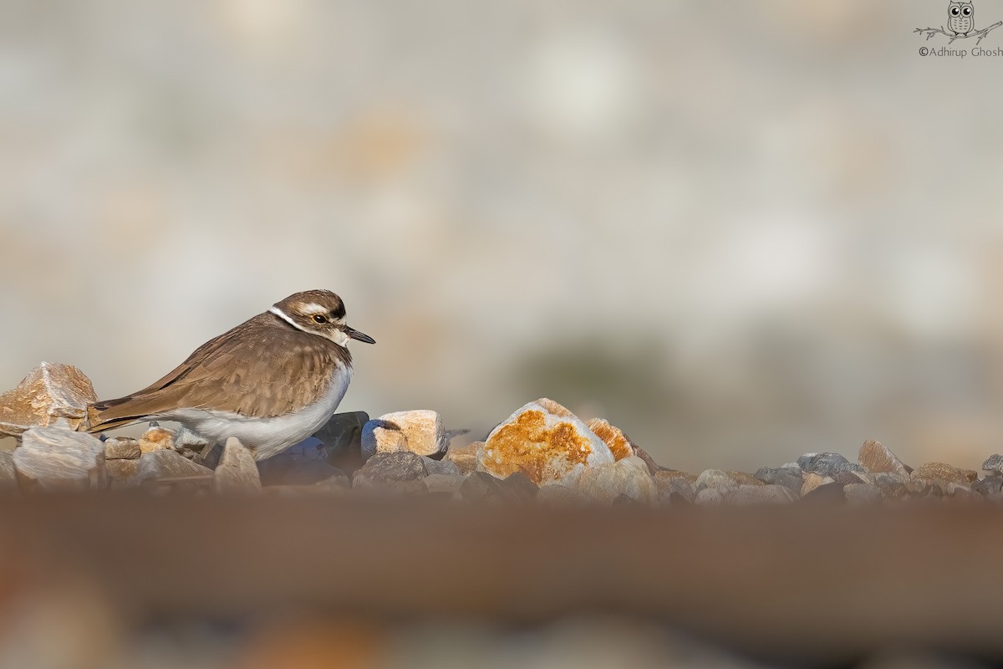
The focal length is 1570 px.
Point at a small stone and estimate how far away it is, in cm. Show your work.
Position in the image: (542, 444)
Edges: (478, 449), (608, 446)
Apparent size = √((608 - 478)² + (449 - 446)²) = 130 px
True size ≈ 8.0 cm
Depth = focal length × true size / apparent size = 1570 × 8.0 / 130 = 96.6 cm
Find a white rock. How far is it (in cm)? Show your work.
Position in the image: (618, 482)
Edges: (576, 482), (654, 482)
Apparent size = 654 - 576 = 78 px
True size ≈ 4.4 cm
Depth = focal length × true size / apparent size = 1570 × 4.4 / 78 = 88.6 cm
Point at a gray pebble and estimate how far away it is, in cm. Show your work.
Position in the image: (827, 463)
Edges: (797, 462), (862, 467)
Apparent size = √((862 - 797)² + (467 - 462)²) = 65 px
True size ≈ 4.6 cm
Depth = focal length × true size / apparent size = 1570 × 4.6 / 65 = 111.1 cm
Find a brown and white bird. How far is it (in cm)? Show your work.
Position in the image: (254, 378)
Edges: (89, 431), (372, 338)
Apparent size = √((372 - 89)² + (431 - 338)²) = 298 px
True size ≈ 18.3 cm
Depth = focal length × true size / apparent size = 1570 × 18.3 / 298 = 96.4 cm
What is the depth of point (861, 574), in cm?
45.6
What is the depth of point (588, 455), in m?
0.956
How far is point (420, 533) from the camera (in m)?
0.457
